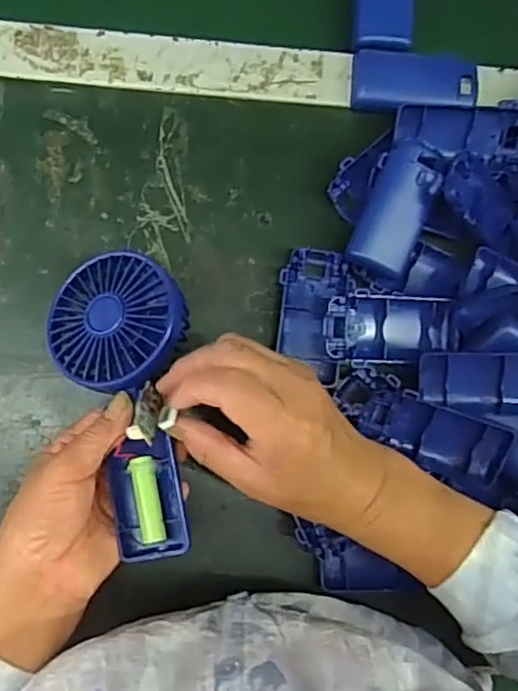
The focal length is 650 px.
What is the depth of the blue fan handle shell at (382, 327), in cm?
44.5
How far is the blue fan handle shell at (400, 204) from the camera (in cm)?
44.1
